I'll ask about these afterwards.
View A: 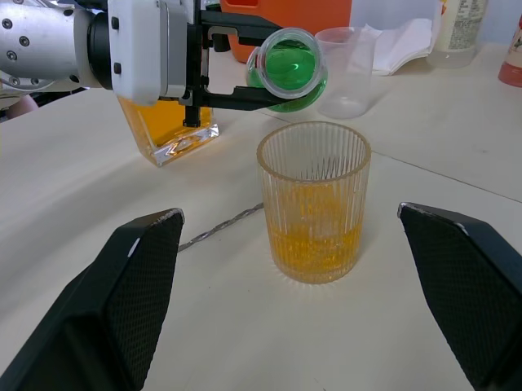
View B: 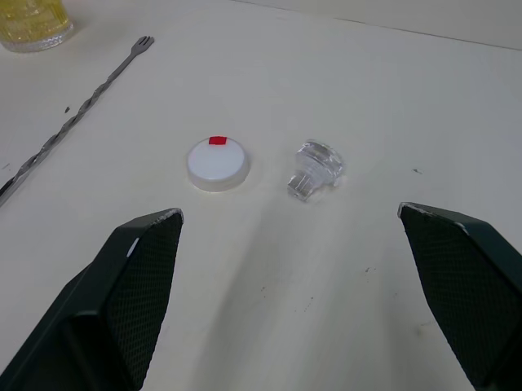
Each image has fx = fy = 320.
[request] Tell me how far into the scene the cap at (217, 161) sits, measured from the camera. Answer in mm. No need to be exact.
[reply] Around 208mm
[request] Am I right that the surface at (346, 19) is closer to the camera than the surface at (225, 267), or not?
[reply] No
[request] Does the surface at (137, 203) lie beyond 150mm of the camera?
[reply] Yes
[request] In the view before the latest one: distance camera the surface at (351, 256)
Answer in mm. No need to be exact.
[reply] Around 229mm
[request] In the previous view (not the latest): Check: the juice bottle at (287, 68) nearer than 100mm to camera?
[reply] No
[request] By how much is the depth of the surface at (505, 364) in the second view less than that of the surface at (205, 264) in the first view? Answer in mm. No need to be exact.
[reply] 195mm
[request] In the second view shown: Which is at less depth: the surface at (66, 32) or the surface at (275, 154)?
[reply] The surface at (275, 154)
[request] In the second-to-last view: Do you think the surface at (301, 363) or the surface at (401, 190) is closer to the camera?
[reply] The surface at (301, 363)
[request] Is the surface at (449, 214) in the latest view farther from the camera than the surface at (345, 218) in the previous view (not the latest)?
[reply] No
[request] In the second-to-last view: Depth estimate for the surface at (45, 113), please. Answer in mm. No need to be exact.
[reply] Around 532mm
